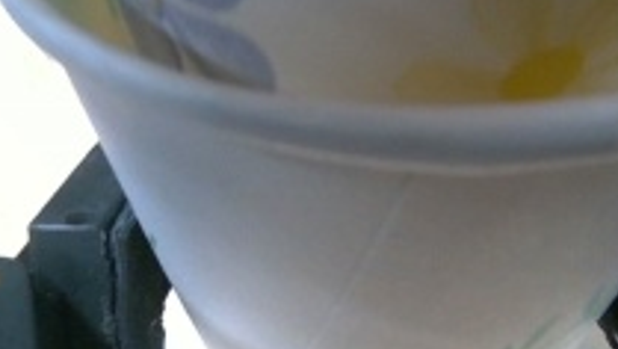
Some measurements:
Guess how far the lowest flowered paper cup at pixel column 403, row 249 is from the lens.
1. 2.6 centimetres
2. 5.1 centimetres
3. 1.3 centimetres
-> 2
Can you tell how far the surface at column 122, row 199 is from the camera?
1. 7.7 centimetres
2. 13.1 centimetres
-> 1
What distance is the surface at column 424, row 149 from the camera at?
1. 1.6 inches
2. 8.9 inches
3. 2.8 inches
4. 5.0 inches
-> 1
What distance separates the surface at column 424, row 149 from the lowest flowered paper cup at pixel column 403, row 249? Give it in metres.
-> 0.012 metres.
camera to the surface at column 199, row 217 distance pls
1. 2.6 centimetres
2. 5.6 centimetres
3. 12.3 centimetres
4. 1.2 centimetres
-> 2
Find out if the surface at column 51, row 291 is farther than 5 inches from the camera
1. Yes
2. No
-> 2
